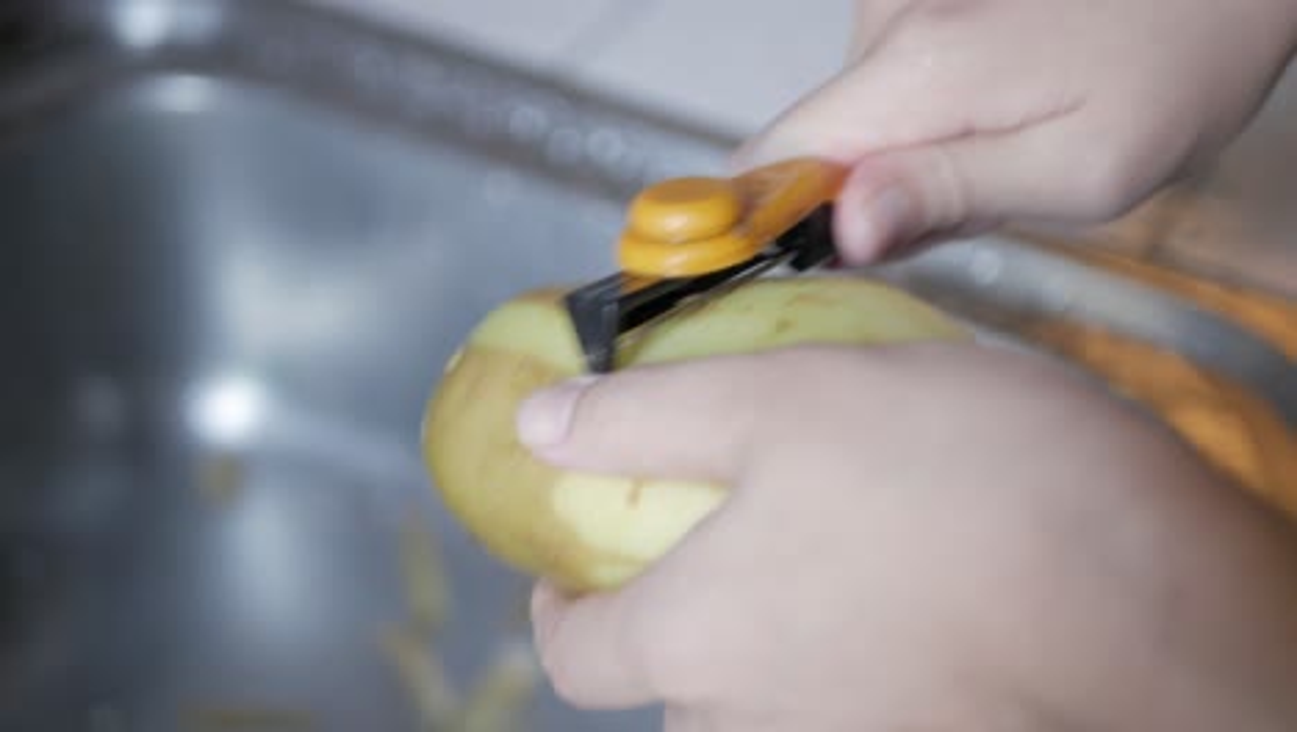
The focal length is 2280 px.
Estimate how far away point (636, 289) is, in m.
0.455
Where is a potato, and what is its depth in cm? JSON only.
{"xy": [616, 506], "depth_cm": 45.6}
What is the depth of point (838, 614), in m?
0.413
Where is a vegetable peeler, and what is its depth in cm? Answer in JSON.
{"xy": [705, 245], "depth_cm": 45.4}
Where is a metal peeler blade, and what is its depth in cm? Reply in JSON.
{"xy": [674, 295], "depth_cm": 46.2}
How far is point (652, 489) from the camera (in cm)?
45.2
